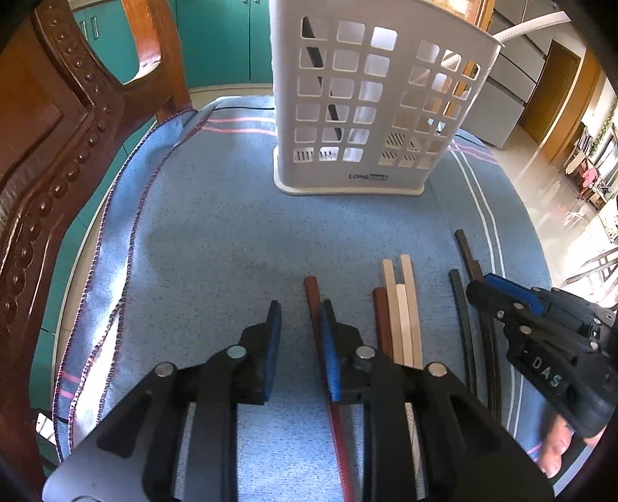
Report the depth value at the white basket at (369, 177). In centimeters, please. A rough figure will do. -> 17
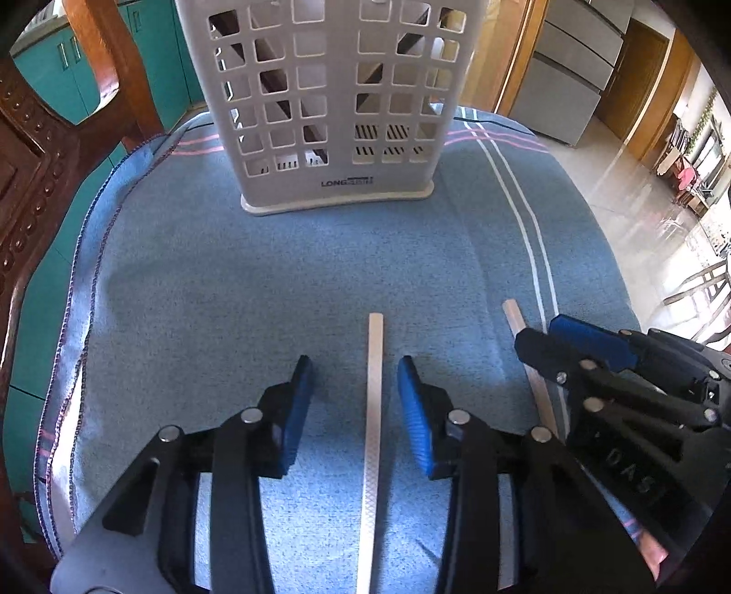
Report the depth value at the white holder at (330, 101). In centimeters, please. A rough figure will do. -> 11
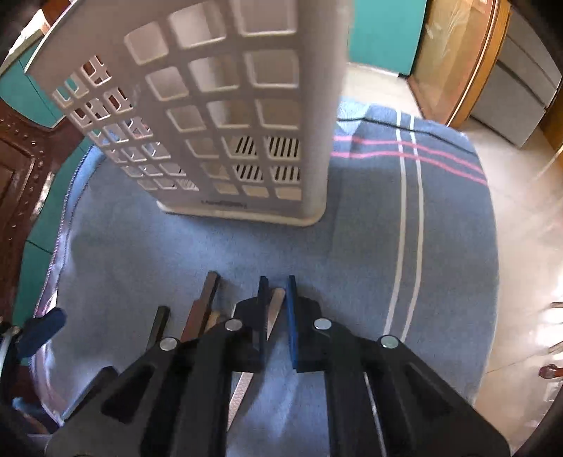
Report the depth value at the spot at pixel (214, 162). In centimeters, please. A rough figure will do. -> 9
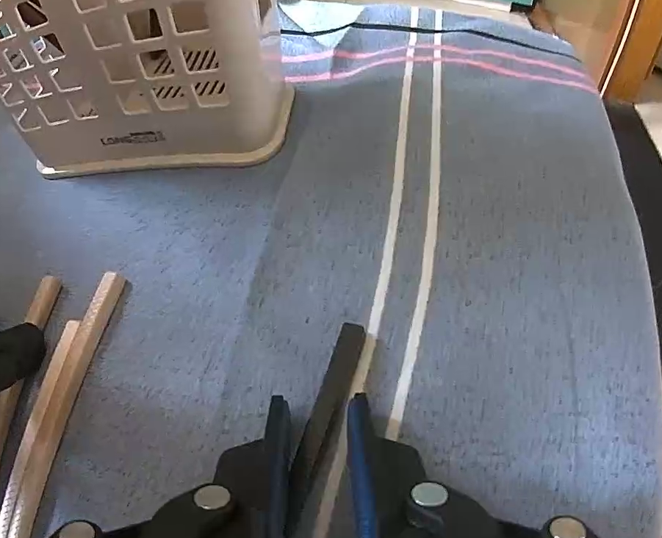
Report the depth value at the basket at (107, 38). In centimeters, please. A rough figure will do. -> 14
